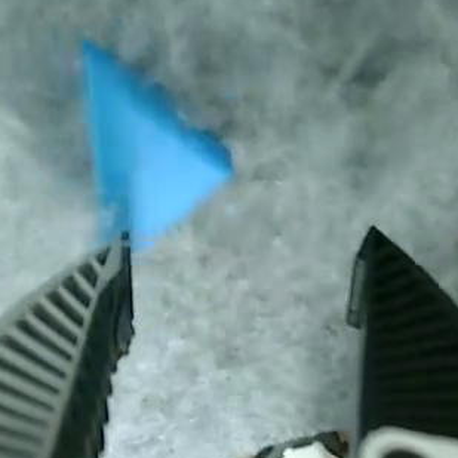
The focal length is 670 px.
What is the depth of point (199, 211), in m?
0.13
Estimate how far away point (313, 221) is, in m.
0.14
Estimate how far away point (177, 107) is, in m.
0.12
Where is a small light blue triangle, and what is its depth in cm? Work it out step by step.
Location: (150, 159)
Edge pixels: (91, 148), (208, 131)
Span in the image = √((208 - 91)² + (148 - 131)²) = 118 px
True span ≈ 2.2 cm
Distance from the camera = focal length · true span / span in the image = 670 · 2.2 / 118 = 12.5 cm
